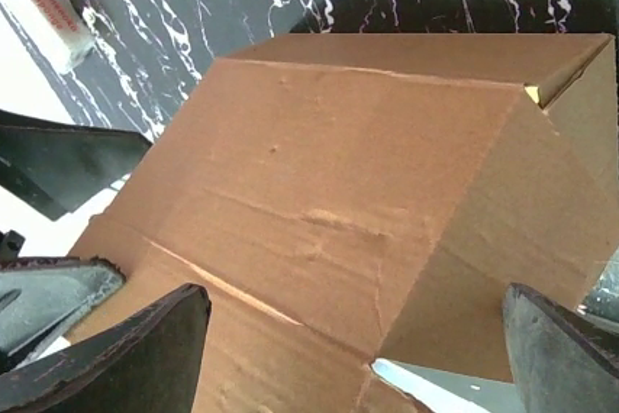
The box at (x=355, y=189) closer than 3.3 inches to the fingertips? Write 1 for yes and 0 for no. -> 1
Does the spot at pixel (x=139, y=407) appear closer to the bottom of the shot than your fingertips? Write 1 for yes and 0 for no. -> 1
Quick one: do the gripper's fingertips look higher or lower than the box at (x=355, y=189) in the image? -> lower
